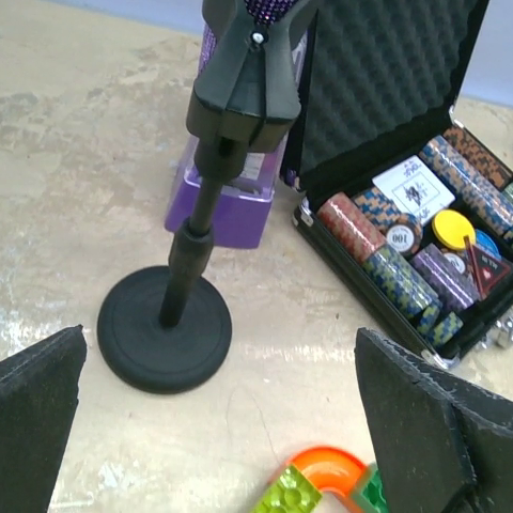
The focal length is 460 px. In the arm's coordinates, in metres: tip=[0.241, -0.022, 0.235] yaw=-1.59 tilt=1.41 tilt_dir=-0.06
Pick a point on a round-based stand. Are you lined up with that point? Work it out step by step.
Round-based stand: at (166, 360)
Going straight down, the gripper lands at: (151, 455)
Offset right in the picture: about 0.003 m
Offset up in the picture: about 0.067 m
Picture right, in the arm's axes = (cos(yaw), sin(yaw)) = (cos(-1.59), sin(-1.59)) = (-0.019, -1.000)
Picture up, in the arm's axes = (-sin(yaw), cos(yaw)) = (1.000, -0.019)
Move = offset right * picture right + offset up * picture up = 0.003 * (-0.019, -1.000) + 0.067 * (1.000, -0.019) = (0.067, -0.004) m
Target = tip + move = (0.241, -0.022) + (0.067, -0.004) = (0.308, -0.026) m
Distance to move = sqrt(0.067^2 + (-0.004)^2) = 0.067 m
Lined up (within 0.02 m)? 0.067 >= 0.02, so no
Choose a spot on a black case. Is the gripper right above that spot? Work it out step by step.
Black case: at (389, 47)
Going straight down, the gripper lands at: (151, 455)
Offset right in the picture: about 0.180 m
Offset up in the picture: about 0.360 m
Picture right, in the arm's axes = (cos(yaw), sin(yaw)) = (cos(-1.59), sin(-1.59)) = (-0.019, -1.000)
Picture up, in the arm's axes = (-sin(yaw), cos(yaw)) = (1.000, -0.019)
Move = offset right * picture right + offset up * picture up = 0.180 * (-0.019, -1.000) + 0.360 * (1.000, -0.019) = (0.357, -0.187) m
Target = tip + move = (0.241, -0.022) + (0.357, -0.187) = (0.598, -0.209) m
Distance to move = sqrt(0.357^2 + (-0.187)^2) = 0.403 m
Lined up (within 0.02 m)? 0.403 >= 0.02, so no
